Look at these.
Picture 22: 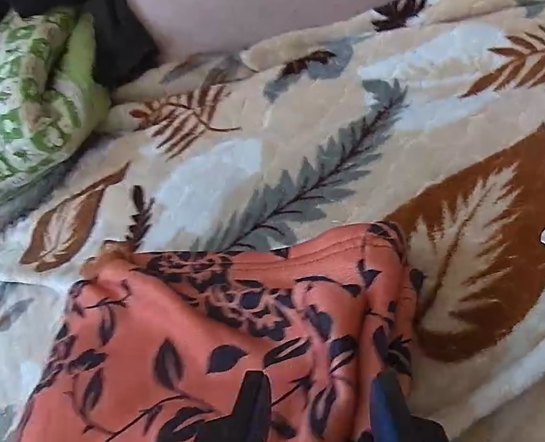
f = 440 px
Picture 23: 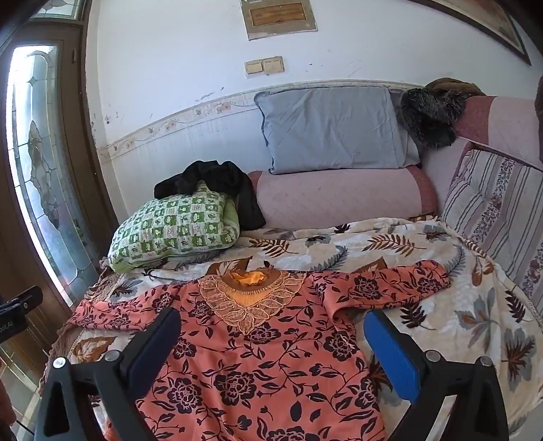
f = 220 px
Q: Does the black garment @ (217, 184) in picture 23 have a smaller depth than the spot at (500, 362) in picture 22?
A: no
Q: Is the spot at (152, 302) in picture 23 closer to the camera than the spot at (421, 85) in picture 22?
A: no
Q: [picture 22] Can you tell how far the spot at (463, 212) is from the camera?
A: approx. 24.2 cm
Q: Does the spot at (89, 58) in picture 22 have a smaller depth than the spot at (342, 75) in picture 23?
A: yes
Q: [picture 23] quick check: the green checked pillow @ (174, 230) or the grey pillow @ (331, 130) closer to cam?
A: the green checked pillow
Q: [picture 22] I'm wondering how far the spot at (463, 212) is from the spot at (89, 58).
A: approx. 48.1 cm
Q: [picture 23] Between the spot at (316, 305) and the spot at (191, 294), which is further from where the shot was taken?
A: the spot at (191, 294)
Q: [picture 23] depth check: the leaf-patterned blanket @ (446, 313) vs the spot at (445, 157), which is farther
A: the spot at (445, 157)
